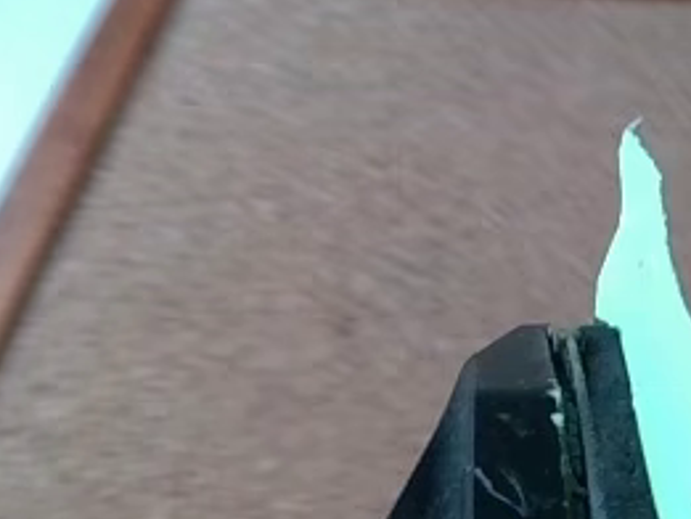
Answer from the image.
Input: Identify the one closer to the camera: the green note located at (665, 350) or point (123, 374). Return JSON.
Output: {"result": "green note located at (665, 350)"}
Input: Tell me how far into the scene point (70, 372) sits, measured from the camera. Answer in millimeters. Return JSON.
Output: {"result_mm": 233}
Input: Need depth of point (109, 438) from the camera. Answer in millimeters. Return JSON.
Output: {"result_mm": 221}
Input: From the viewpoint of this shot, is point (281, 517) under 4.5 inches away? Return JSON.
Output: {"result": false}
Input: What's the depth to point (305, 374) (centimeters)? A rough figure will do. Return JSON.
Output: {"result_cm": 22}
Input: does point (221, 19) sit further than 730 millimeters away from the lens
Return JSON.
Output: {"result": false}
